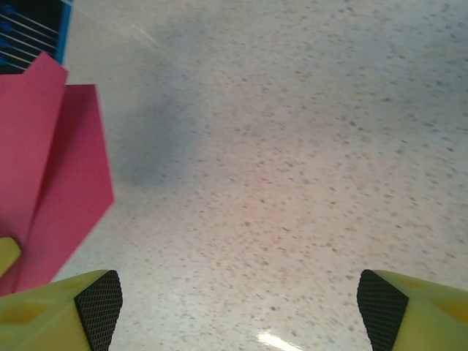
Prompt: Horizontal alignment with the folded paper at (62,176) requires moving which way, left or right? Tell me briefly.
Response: To line up with the folded paper at (62,176), the gripper must shift left.

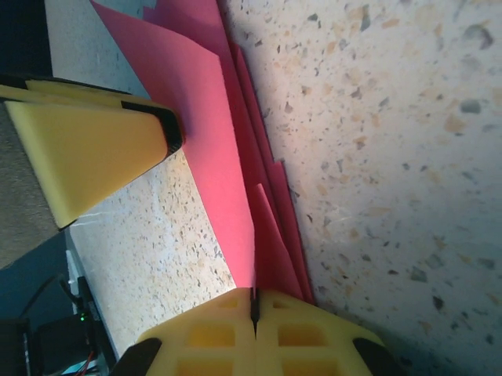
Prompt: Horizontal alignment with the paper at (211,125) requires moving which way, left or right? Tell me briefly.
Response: To line up with the paper at (211,125), the gripper must shift left.

